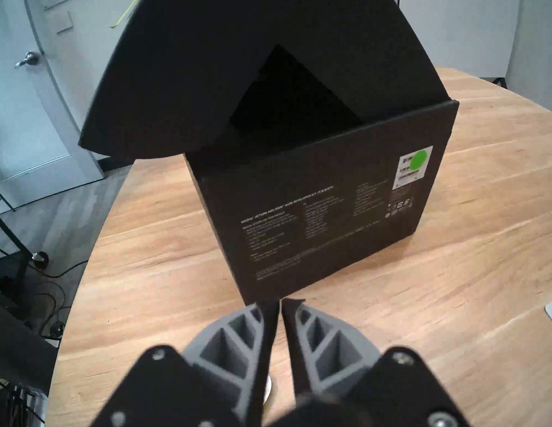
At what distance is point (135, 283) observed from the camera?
287mm

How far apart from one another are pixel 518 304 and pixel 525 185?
225 millimetres

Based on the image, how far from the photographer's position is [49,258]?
1409 millimetres

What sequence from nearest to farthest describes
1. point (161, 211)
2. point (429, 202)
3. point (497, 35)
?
point (429, 202), point (161, 211), point (497, 35)

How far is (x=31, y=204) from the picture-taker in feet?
6.20

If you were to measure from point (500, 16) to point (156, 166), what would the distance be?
2695mm

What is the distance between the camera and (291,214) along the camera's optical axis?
0.616ft

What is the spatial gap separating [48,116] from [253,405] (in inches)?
92.18

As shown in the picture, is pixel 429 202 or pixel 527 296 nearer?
pixel 527 296

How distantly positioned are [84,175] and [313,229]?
7.657ft

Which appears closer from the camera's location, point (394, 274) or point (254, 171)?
point (254, 171)

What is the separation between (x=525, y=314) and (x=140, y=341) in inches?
14.63

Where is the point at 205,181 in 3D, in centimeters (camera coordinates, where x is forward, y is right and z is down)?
(14.4, -3.8, -1.8)

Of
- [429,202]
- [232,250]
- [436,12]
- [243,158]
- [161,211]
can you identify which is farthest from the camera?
[436,12]

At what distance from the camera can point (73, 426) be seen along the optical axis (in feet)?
0.58

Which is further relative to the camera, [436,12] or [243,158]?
[436,12]

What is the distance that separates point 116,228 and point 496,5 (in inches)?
108.83

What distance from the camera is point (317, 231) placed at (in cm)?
21.2

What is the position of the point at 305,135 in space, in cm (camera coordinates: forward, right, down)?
(16.5, 1.8, -4.8)

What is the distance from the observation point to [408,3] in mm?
1517

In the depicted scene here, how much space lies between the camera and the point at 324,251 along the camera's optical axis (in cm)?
23.6

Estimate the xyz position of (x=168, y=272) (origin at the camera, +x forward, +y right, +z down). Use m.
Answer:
(0.296, -0.123, 0.065)

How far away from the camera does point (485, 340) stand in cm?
20.0
